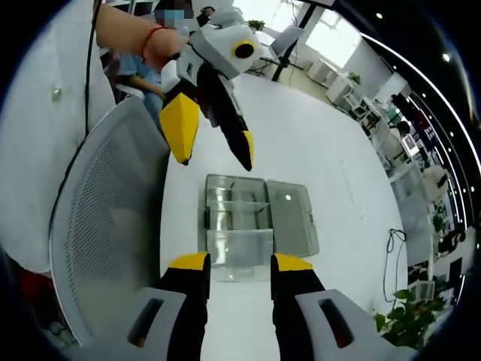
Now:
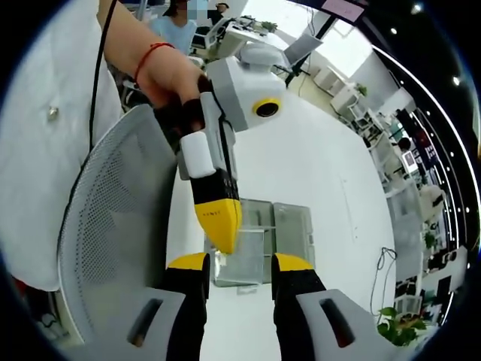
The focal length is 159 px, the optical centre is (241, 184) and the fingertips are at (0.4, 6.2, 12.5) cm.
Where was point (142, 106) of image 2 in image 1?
[133, 97]
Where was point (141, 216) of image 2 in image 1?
[134, 204]
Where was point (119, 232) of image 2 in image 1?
[112, 221]
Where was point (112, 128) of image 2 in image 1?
[106, 116]
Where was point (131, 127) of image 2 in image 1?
[123, 115]
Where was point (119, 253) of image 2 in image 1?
[112, 245]
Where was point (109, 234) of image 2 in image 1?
[102, 222]
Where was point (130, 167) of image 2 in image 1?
[123, 152]
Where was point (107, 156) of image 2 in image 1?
[101, 139]
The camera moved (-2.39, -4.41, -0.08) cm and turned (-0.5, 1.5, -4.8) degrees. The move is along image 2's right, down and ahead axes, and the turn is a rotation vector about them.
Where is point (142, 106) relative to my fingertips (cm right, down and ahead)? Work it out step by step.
Match in image 1: (133, 97)
Lens distortion: too large to triangulate
Estimated depth ~ 18.7 cm
Right of the camera ~ -15.0 cm
Down from the camera ~ -11.8 cm
From the fingertips = (right, down, depth) - fingertips = (-15.0, -11.8, 18.7) - (0.4, 6.2, 12.5) = (-15.4, -18.0, 6.2) cm
Between the fingers? no
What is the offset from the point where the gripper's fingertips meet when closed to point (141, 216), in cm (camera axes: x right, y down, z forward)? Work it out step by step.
Match in image 1: (134, 204)
Lens distortion: too large to triangulate
Estimated depth ~ 23.1 cm
Right of the camera ~ -17.1 cm
Down from the camera ~ 5.6 cm
From the fingertips = (right, down, depth) - fingertips = (-17.1, 5.6, 23.1) - (0.4, 6.2, 12.5) = (-17.5, -0.6, 10.6) cm
Between the fingers? no
